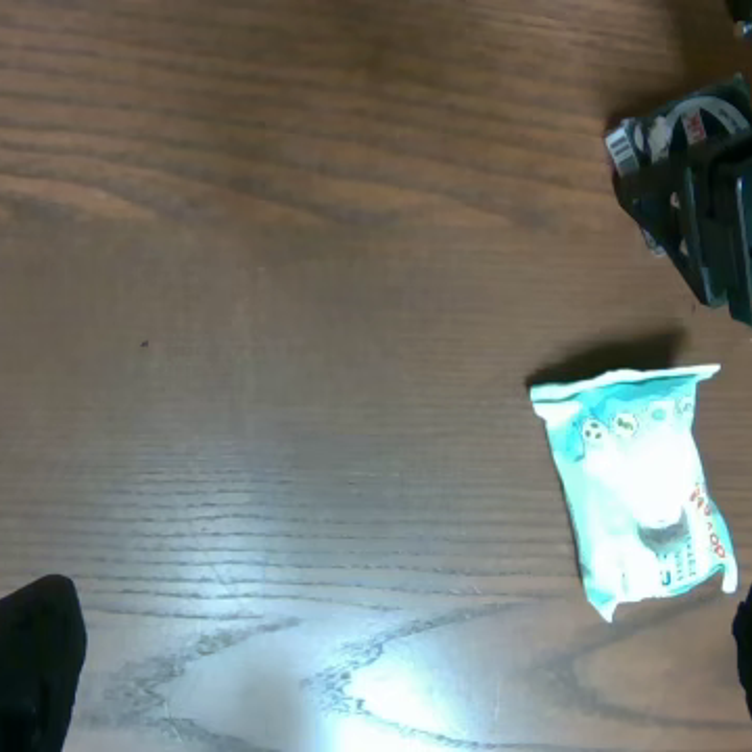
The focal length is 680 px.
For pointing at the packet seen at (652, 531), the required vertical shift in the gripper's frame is down.
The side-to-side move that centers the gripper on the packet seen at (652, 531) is 12 centimetres to the right.
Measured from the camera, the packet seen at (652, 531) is 32 centimetres away.
